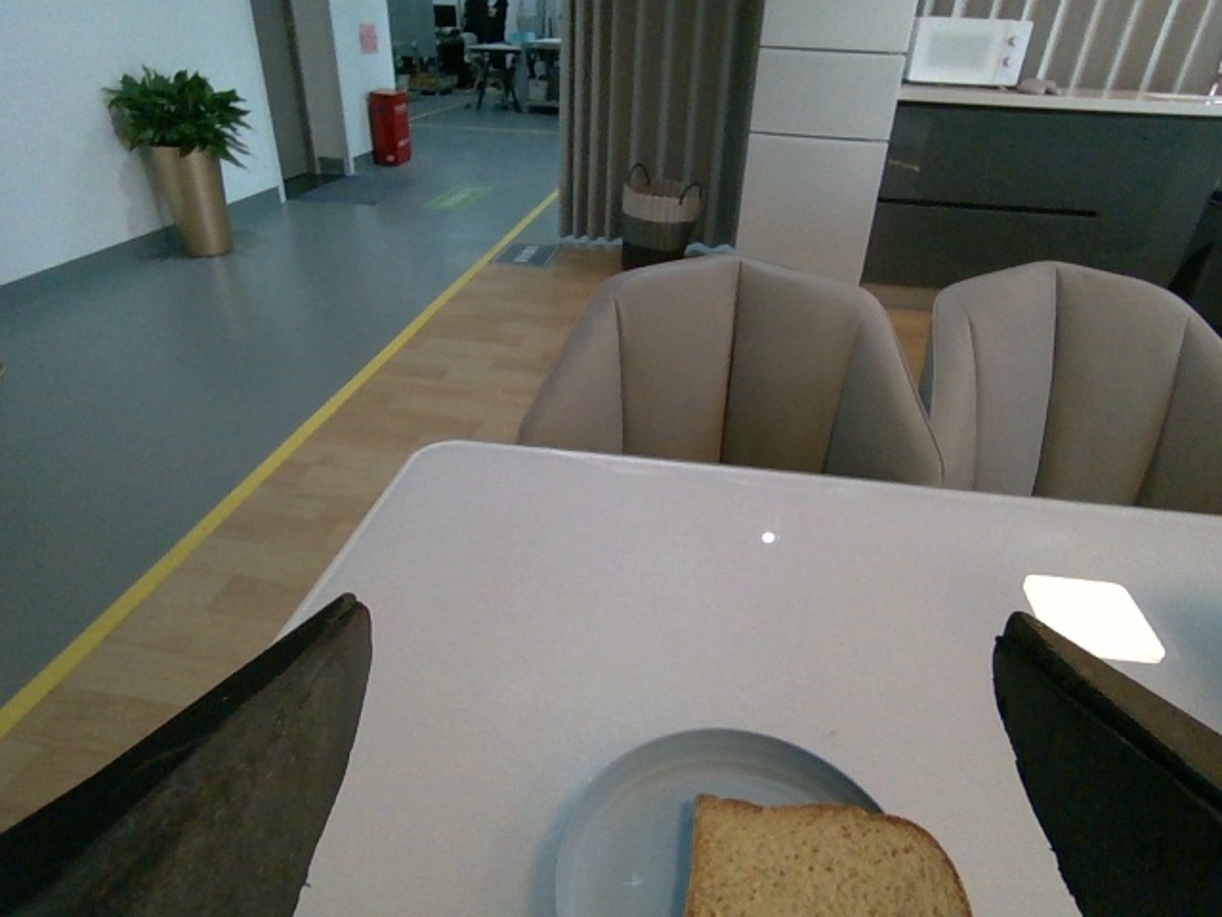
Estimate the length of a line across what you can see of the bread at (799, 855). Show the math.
True span ≈ 13.3 cm
Opposite edges: (692, 855), (948, 855)
Span in pixels = 948 - 692 = 256 px
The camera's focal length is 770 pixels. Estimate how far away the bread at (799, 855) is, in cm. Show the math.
Distance from the camera = focal length × true span / span in pixels = 770 × 13.3 / 256 = 40.0 cm
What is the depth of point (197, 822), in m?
0.065
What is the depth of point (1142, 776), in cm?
7.4
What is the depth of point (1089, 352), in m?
0.856
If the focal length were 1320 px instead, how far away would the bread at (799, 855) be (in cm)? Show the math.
Distance from the camera = focal length × true span / span in pixels = 1320 × 13.3 / 256 = 68.6 cm
